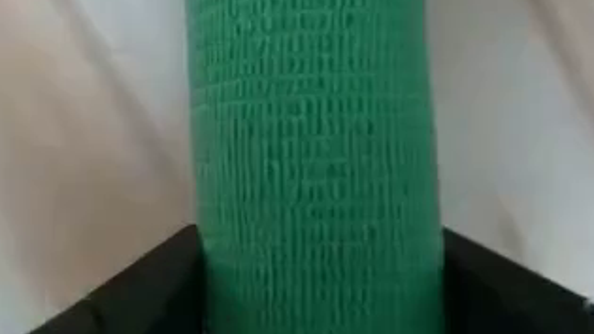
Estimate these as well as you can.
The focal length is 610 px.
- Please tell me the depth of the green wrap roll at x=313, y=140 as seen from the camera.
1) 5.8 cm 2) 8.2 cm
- 2
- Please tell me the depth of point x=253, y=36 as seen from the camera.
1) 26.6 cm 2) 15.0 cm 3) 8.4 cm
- 3
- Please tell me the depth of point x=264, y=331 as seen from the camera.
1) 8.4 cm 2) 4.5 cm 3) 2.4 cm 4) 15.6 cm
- 1
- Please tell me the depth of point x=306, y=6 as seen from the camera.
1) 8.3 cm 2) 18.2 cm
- 1
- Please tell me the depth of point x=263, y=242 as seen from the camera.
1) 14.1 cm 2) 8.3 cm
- 2
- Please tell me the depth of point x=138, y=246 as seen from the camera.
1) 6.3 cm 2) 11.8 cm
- 2
